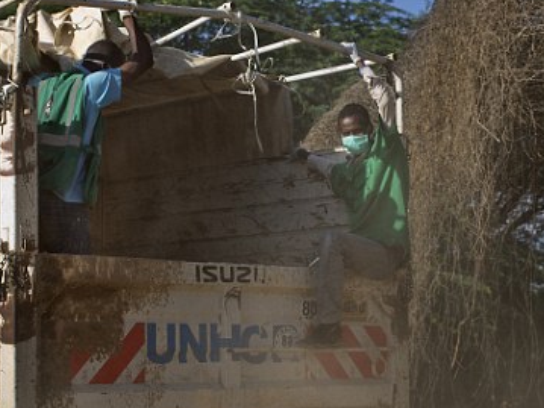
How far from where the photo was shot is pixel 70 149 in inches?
214

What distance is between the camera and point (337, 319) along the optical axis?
5963 millimetres

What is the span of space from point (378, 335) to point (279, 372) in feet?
2.33

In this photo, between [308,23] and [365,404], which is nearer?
[365,404]

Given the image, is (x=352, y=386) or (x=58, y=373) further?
(x=352, y=386)

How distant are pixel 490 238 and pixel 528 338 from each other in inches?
48.3

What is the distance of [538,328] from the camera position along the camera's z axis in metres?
9.00

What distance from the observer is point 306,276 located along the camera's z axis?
601 centimetres

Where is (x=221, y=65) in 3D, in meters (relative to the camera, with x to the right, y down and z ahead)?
(-0.25, -0.69, 6.56)

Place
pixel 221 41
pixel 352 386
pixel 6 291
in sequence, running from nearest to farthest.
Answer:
pixel 6 291 → pixel 352 386 → pixel 221 41

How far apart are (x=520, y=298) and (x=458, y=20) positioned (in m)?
2.15

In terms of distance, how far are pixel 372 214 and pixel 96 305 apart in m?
1.68

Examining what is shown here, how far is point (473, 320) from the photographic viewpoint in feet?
26.4

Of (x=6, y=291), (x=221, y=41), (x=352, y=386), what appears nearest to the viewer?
(x=6, y=291)

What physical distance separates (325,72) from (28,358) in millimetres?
2837

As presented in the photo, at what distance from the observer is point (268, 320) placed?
581 cm

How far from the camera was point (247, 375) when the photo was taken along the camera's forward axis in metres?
5.69

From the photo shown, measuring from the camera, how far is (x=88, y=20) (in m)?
5.82

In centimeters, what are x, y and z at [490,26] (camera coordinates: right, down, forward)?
(122, -99, 734)

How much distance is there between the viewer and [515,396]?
8.89m

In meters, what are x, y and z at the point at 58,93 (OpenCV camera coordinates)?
(-0.87, -0.45, 5.39)

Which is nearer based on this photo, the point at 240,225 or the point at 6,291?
the point at 6,291

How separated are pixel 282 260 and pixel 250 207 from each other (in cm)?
37
